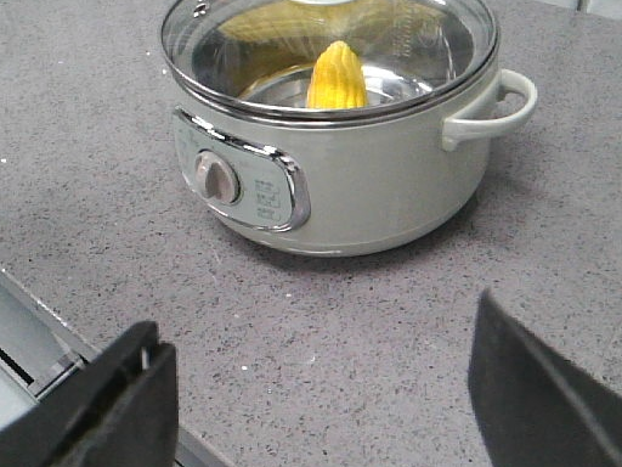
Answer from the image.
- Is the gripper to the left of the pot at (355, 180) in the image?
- Yes.
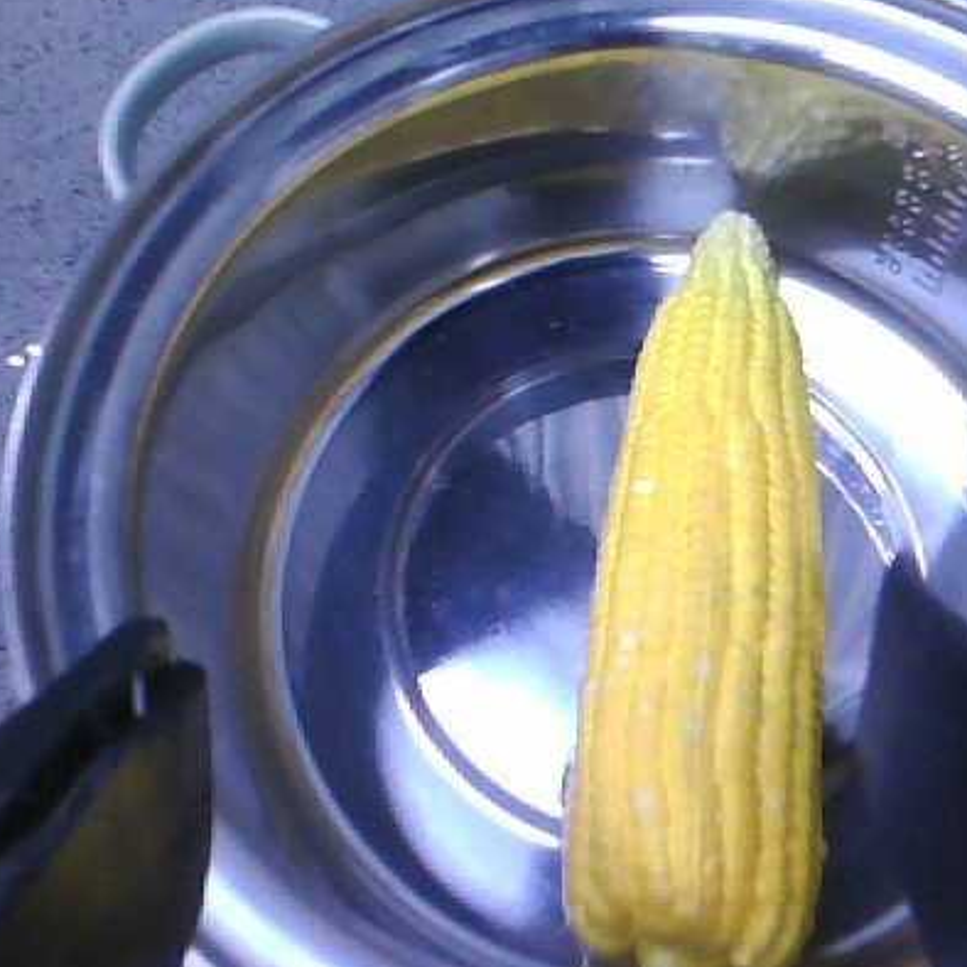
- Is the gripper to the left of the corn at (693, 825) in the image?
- Yes.
